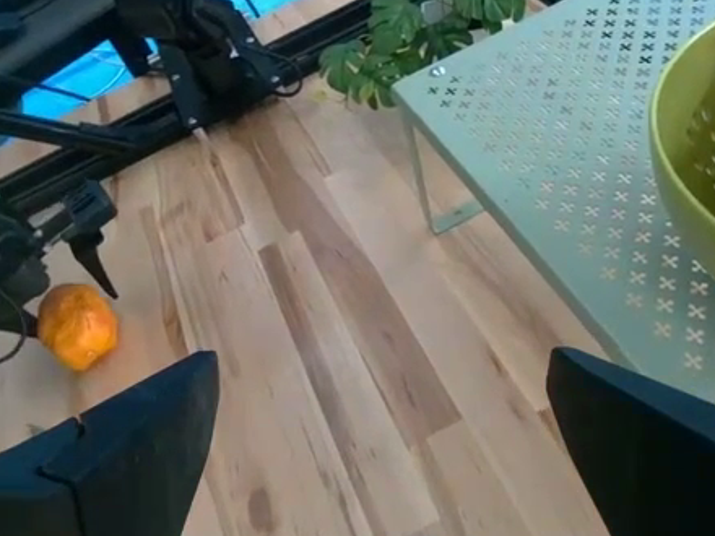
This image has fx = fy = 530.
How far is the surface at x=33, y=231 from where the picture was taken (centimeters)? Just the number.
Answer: 41.7
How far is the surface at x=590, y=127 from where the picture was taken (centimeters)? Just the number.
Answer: 27.9
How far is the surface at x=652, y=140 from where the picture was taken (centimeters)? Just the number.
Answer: 17.4
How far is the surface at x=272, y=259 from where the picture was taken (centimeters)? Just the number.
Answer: 48.5
